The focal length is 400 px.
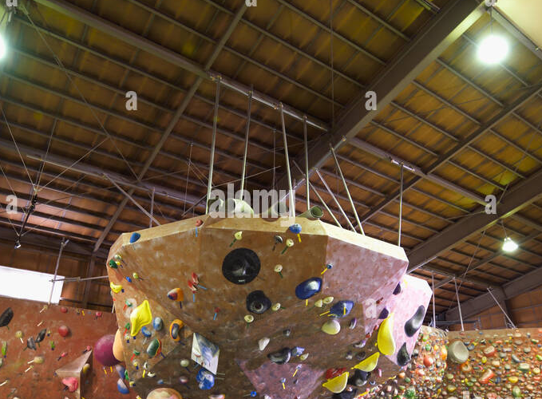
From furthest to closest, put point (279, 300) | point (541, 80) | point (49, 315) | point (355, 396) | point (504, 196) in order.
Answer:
point (504, 196) → point (541, 80) → point (49, 315) → point (355, 396) → point (279, 300)

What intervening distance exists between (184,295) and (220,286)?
529mm

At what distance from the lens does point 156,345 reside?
17.6 ft

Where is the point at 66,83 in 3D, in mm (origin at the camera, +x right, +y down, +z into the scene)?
(-4900, -2700, 9753)

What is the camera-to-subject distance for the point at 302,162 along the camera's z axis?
39.2ft

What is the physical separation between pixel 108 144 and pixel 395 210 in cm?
978

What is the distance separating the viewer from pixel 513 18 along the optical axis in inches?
372

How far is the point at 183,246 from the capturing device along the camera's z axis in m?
4.88

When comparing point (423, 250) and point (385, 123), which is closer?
point (385, 123)

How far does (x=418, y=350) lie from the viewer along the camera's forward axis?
10.5 metres

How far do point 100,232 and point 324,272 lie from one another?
503 inches

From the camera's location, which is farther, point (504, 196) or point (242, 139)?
point (504, 196)

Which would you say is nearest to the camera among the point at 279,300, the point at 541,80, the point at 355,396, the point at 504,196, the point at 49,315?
the point at 279,300

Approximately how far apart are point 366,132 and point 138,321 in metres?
8.35

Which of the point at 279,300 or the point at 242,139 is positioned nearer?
the point at 279,300

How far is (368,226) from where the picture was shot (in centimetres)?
1560

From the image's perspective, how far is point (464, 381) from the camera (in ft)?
37.7

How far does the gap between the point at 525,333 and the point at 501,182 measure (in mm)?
4971

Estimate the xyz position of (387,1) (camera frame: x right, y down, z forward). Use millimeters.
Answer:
(2330, -3959, 8863)

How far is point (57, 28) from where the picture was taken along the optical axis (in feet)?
28.5

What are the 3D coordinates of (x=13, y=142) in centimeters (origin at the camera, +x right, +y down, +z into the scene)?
(-699, -148, 1080)

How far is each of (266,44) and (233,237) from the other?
19.3 ft

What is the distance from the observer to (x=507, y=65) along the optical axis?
10347 mm
